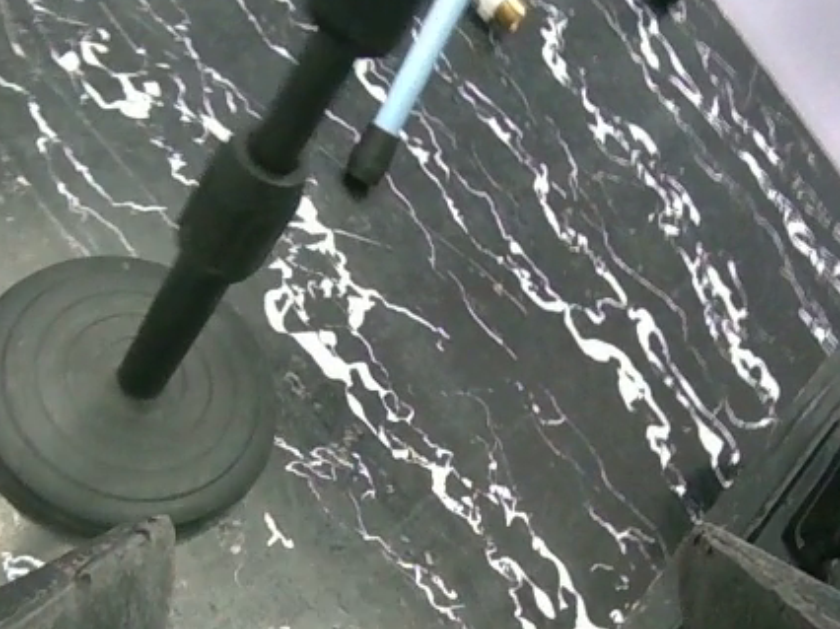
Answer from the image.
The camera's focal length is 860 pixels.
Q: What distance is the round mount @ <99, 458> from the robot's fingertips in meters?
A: Approx. 0.174 m.
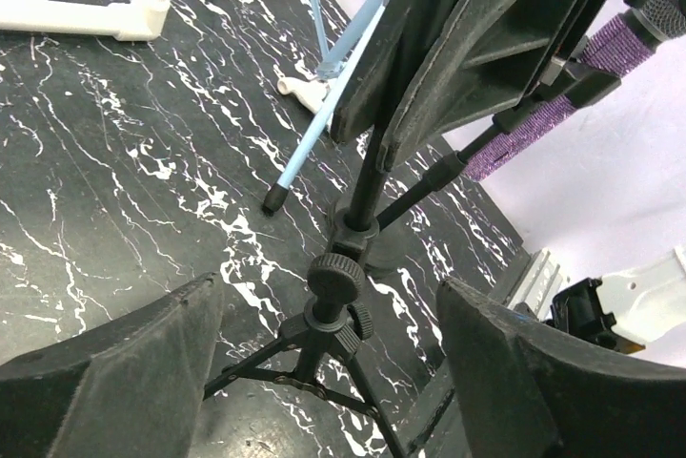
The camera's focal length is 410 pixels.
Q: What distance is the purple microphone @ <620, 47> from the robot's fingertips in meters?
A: Approx. 0.306 m.
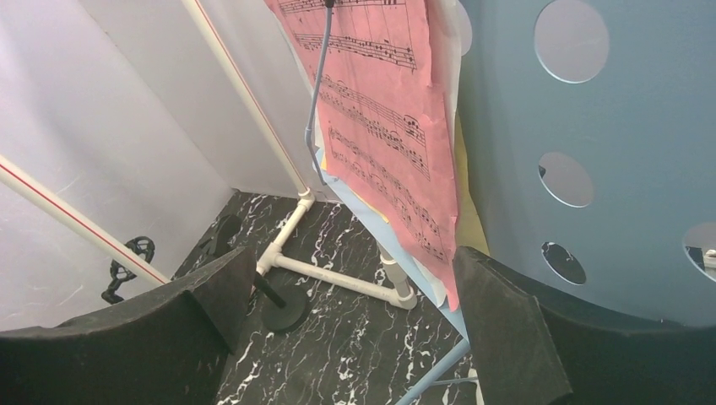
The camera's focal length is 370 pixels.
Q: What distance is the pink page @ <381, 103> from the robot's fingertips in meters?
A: Approx. 0.095 m.
